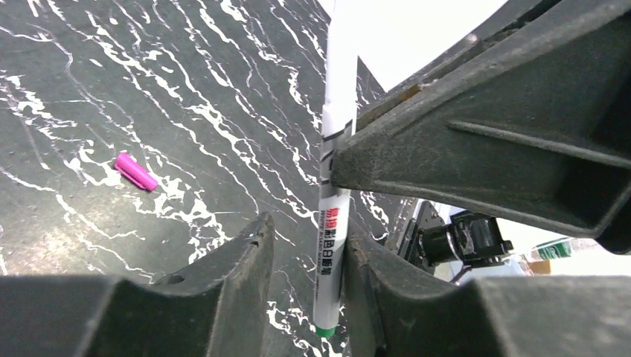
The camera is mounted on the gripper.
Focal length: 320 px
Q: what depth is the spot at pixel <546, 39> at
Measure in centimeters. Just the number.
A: 7.5
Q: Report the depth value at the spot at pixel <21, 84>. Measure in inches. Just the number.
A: 10.3
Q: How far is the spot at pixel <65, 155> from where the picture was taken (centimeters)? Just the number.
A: 26.5
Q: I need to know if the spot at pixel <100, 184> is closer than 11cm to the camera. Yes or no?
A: No
